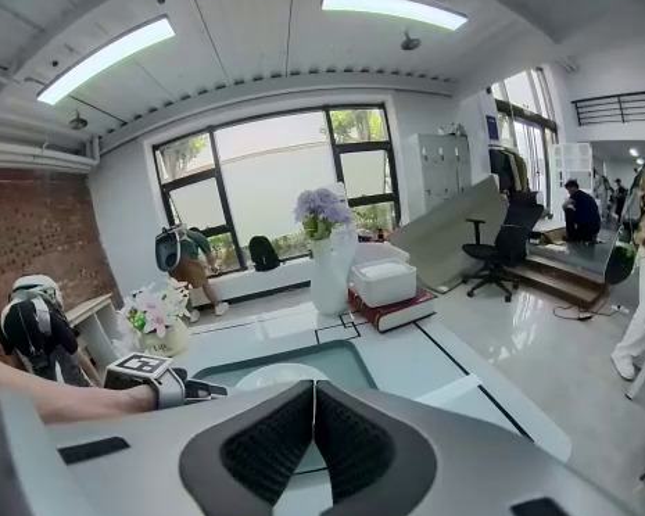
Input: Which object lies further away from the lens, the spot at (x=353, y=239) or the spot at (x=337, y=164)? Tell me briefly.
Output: It would be the spot at (x=337, y=164).
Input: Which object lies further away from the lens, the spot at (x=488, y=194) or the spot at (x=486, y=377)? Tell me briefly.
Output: It would be the spot at (x=488, y=194).
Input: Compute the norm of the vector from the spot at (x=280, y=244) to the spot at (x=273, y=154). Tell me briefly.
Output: Estimated: 1.33 metres.
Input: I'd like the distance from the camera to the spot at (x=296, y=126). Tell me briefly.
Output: Looks like 2.83 metres.
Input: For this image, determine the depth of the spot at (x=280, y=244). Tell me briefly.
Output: I'd estimate 3.12 metres.
